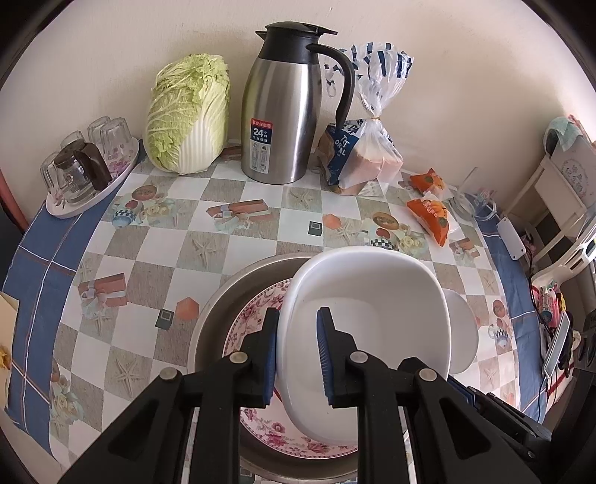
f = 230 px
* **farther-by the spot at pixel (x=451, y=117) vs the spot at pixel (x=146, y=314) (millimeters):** 131
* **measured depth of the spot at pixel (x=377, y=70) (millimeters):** 225
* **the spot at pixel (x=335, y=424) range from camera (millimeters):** 99
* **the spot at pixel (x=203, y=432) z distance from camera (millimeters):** 45
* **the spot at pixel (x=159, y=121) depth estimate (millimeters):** 244
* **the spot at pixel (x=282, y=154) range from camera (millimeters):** 336
